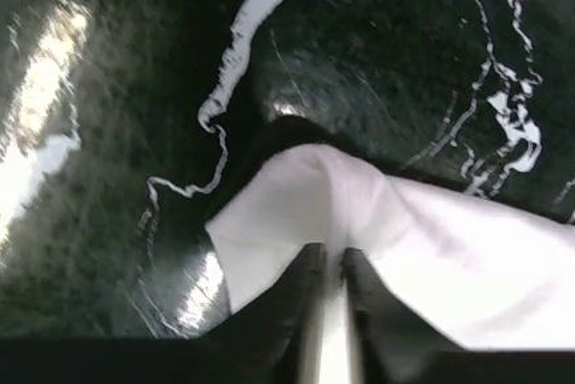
<question>If this photo were cropped to just its left half, would most of the white cloth at column 498, row 276 survive the crop?</question>
<answer>no</answer>
<question>Where should a text box go to avoid covering the white cloth at column 498, row 276, left or right?</question>
<answer>left</answer>
